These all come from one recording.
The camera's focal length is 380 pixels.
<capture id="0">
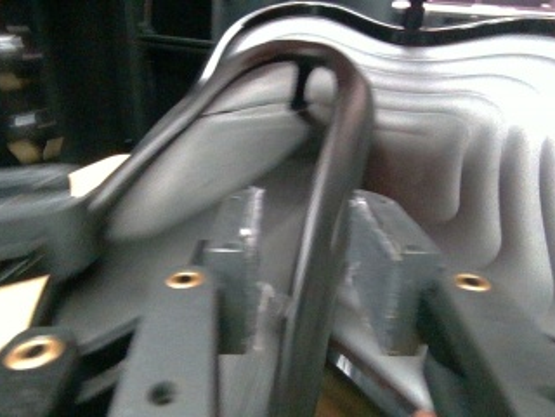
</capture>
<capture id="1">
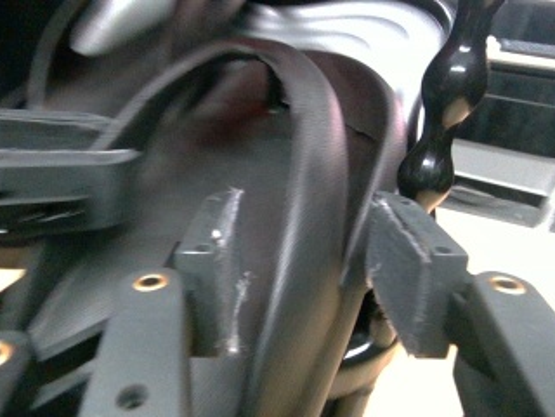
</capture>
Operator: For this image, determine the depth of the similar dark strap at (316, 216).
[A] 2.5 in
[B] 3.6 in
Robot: B
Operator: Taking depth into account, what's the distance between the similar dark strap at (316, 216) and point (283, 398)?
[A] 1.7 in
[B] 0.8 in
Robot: A
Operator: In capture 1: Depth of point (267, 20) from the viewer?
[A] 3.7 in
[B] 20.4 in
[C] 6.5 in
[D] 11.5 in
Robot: D
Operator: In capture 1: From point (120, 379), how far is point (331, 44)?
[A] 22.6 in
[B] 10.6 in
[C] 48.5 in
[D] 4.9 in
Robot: B
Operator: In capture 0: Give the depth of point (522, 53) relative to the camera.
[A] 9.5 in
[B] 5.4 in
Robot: A
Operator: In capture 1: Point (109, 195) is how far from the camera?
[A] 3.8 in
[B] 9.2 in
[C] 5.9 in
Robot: A
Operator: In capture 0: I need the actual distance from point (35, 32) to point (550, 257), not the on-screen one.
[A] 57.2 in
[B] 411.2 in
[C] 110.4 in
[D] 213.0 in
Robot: A
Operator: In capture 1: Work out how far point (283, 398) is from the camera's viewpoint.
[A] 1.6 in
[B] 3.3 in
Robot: B
